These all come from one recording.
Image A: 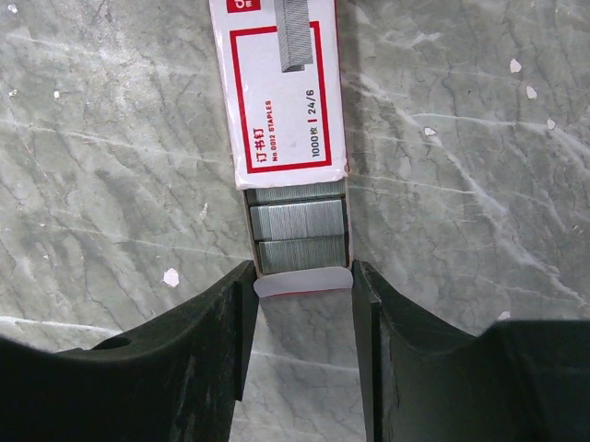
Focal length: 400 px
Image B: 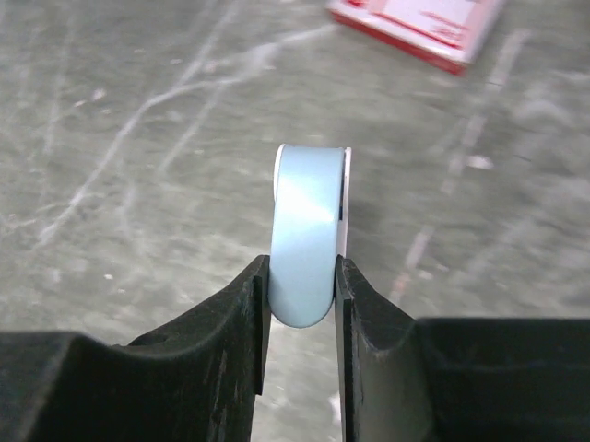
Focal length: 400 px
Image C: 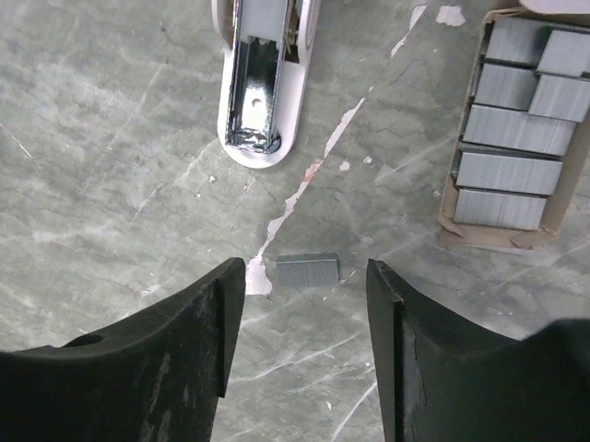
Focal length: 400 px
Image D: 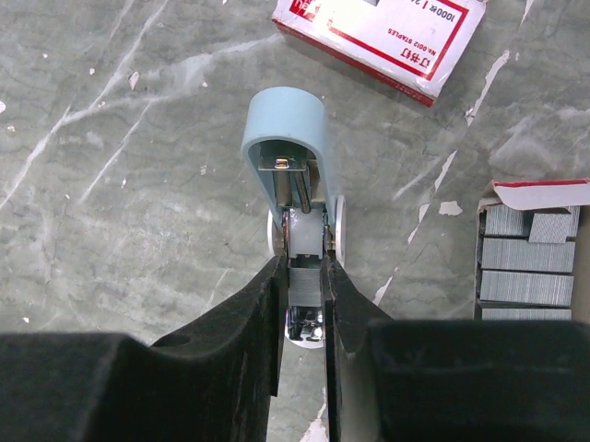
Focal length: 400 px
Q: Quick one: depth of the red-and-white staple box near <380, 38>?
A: about 14.0 cm
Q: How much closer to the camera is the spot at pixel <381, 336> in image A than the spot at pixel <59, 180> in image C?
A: 9.2 cm
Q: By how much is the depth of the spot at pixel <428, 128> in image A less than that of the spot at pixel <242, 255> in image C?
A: 3.4 cm
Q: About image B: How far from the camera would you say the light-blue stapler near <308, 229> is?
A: about 13.5 cm
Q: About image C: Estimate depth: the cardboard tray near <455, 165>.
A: about 14.0 cm
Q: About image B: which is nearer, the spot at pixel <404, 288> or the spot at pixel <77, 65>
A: the spot at pixel <404, 288>
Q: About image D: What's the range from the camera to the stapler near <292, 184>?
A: about 12.5 cm
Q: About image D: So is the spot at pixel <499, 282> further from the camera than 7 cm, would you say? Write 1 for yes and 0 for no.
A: 1
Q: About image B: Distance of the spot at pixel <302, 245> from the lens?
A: about 13.5 cm
